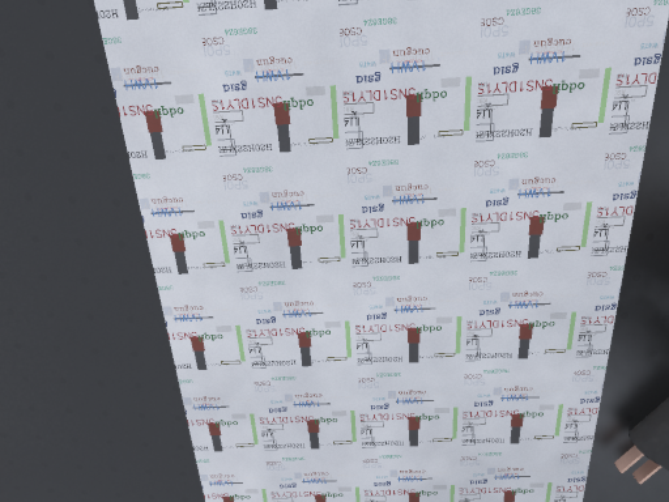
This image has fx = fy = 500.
When the spot at 437,26 and the spot at 452,449 are compared by distance to the camera, the closer is the spot at 437,26.
The distance separating the spot at 497,9 and the spot at 177,310 is roughly seven inches.
Seen from the camera, the spot at 454,433 lies at a depth of ten inches.
Taking depth into account, the spot at 437,26 and the spot at 452,449 are eight inches apart.
The photo places the spot at 446,289 at a depth of nine inches.
As for the spot at 464,286 and the spot at 497,9, the farther away is the spot at 464,286.
